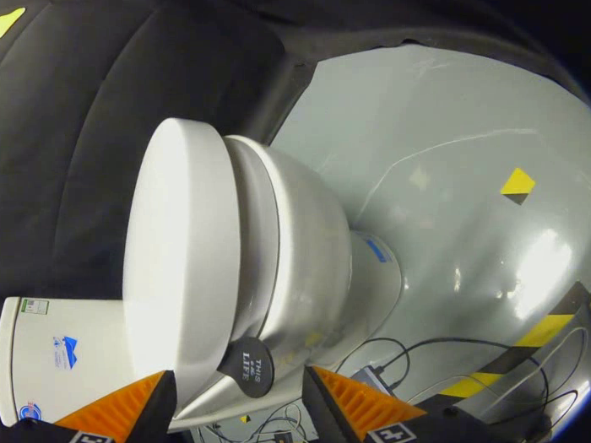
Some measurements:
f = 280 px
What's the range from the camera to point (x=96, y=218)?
~71.9 cm
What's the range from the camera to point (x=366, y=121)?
~58.0 cm
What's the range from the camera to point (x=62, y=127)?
~51.7 cm
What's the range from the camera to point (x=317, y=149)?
~67.8 cm
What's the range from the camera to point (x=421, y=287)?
~42.6 cm
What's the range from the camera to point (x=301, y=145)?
~72.1 cm
